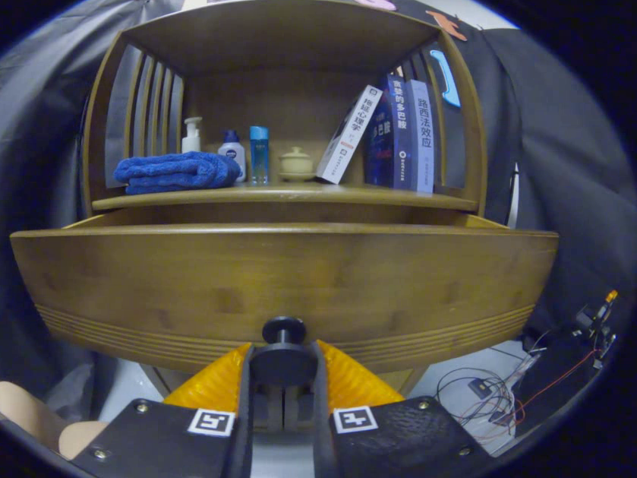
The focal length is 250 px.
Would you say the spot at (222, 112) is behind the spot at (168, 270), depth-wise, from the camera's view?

Yes

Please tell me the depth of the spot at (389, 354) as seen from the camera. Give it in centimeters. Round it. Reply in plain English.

The depth of the spot at (389, 354) is 17 centimetres.

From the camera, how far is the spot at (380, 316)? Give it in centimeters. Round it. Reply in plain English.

Along the camera's viewing axis, the spot at (380, 316) is 16 centimetres out.

